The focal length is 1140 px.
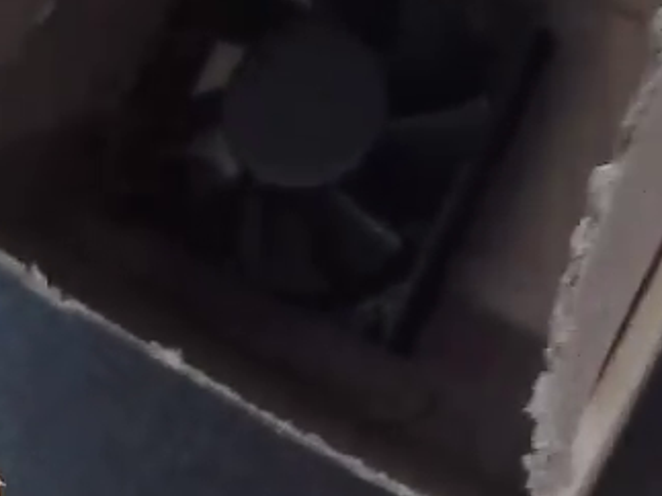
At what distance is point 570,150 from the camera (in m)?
0.287

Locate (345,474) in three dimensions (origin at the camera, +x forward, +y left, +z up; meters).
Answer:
(0.293, -0.004, -0.059)

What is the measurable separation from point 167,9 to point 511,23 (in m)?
0.097

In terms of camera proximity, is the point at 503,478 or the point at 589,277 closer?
the point at 589,277

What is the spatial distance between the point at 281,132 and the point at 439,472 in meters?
0.091

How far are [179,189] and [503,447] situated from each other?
0.113 meters

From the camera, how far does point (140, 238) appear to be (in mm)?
314

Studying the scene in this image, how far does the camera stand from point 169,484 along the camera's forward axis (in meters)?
0.306

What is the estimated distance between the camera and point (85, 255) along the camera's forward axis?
1.001ft

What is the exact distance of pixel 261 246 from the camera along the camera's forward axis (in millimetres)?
293

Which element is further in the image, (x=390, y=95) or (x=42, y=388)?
(x=42, y=388)

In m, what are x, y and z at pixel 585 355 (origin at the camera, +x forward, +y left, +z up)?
(0.182, -0.042, -0.018)

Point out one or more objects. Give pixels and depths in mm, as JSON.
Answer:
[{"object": "torn box walls", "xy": [660, 283], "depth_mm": 190}, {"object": "fan", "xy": [322, 138], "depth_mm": 273}]

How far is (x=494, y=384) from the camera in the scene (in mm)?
284

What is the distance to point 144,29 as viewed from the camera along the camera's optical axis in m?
0.309

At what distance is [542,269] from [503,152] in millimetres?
32

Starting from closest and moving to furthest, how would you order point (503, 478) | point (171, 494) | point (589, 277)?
1. point (589, 277)
2. point (503, 478)
3. point (171, 494)

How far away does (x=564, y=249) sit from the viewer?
0.933 feet
